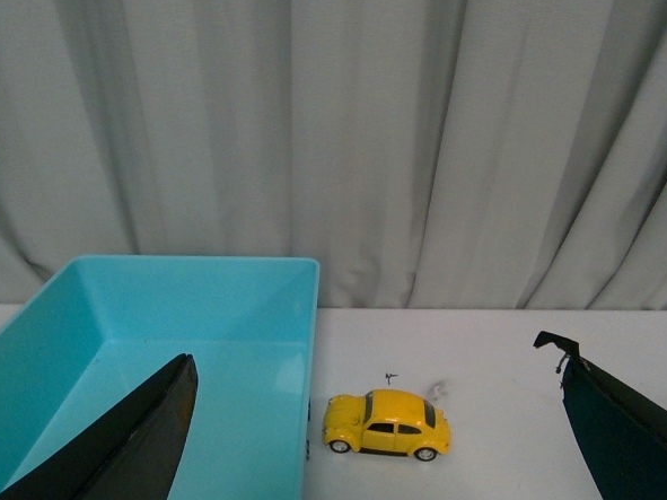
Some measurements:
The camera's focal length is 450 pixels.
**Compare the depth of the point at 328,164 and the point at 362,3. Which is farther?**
point at 328,164

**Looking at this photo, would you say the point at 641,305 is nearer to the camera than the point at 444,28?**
No.

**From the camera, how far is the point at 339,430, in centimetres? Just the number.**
36.0

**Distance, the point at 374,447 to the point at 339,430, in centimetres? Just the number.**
3.2

